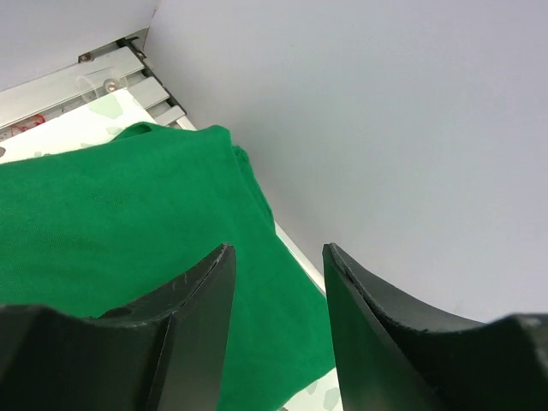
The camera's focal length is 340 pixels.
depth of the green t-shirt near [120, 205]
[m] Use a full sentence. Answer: The distance between the lens and the green t-shirt near [120, 205] is 0.197 meters.
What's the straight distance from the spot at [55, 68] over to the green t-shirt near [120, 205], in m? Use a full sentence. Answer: As the crow flies, the spot at [55, 68] to the green t-shirt near [120, 205] is 0.119 meters.
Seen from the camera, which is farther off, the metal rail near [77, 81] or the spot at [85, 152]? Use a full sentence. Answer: Of the metal rail near [77, 81] and the spot at [85, 152], the camera is farther from the metal rail near [77, 81].
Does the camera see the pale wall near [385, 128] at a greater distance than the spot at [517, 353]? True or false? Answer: True.
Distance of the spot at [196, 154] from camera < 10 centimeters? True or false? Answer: False.
